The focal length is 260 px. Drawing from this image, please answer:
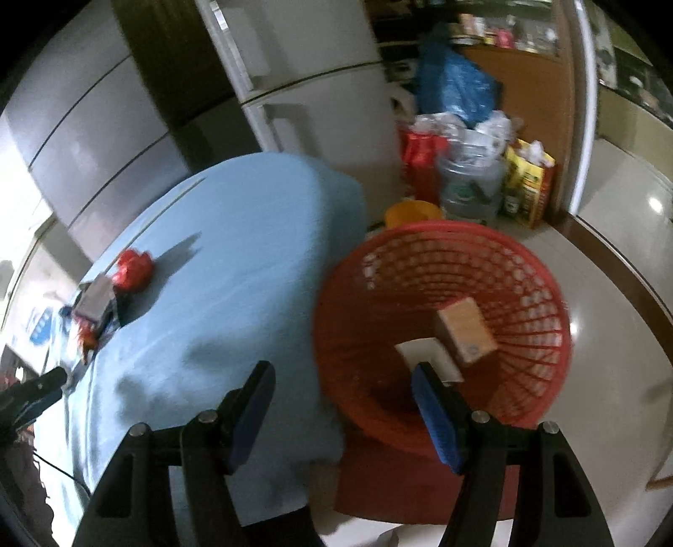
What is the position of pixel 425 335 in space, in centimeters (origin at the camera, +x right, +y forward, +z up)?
(11.4, 33.4, -5.4)

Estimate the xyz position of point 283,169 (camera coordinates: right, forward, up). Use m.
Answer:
(-0.094, 0.385, 0.208)

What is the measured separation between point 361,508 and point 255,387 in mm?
265

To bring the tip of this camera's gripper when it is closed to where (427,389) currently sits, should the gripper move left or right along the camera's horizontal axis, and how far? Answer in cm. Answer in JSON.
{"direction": "right", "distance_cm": 3.3}

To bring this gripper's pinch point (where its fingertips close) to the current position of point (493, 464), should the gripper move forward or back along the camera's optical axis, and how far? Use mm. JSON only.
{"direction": "back", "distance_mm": 79}

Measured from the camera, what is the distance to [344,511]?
232 mm

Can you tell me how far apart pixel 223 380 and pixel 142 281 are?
0.235m

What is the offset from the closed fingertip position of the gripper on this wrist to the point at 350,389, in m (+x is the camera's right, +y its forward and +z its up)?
(0.007, 0.078, -0.042)

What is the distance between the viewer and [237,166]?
0.496 meters

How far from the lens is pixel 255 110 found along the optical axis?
64.4 centimetres

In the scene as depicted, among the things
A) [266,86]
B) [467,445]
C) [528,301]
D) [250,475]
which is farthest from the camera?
[266,86]

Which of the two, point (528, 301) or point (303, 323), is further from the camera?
point (528, 301)

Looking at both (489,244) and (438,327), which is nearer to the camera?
(489,244)

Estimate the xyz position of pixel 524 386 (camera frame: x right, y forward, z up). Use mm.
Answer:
(179, 194, -89)

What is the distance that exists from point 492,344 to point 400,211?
70.2 cm

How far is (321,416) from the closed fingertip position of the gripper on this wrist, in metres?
0.109

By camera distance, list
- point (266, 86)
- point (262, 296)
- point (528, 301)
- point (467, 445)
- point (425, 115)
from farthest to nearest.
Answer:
point (425, 115) > point (266, 86) > point (528, 301) > point (262, 296) > point (467, 445)

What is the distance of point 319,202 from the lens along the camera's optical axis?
0.279 m

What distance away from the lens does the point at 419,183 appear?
0.987 m

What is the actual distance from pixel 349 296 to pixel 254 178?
0.292m

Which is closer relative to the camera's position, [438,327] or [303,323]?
[303,323]

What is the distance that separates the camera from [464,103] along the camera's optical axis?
0.826 metres

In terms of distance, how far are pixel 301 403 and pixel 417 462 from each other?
180 millimetres

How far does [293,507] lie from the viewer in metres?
0.184

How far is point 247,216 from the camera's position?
31.1 cm

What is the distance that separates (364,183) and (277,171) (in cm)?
67.9

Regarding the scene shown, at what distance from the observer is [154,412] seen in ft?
0.540
